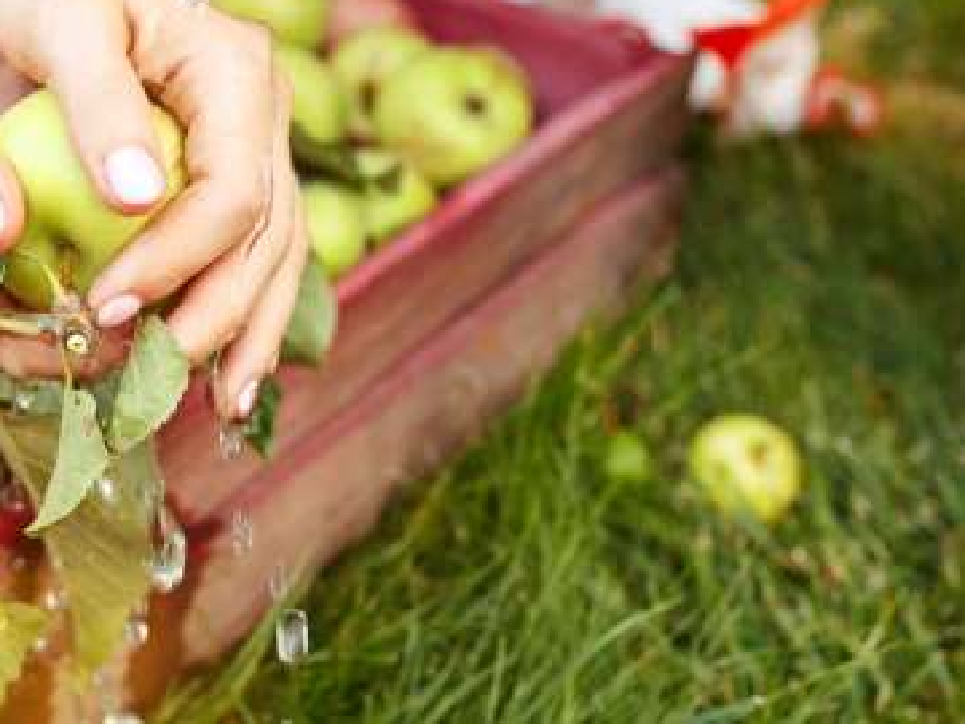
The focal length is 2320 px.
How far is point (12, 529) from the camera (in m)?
0.717
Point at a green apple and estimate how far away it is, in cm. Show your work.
Position in the image: (68, 197)
Endpoints: (46, 309), (57, 97)
Apparent size = sqrt((57 - 46)^2 + (309 - 97)^2) = 212 px
Physical size ≈ 5.9 cm
Distance = focal length * physical size / apparent size = 2320 * 5.9 / 212 = 64.6 cm
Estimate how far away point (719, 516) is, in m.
0.920
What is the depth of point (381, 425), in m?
0.885
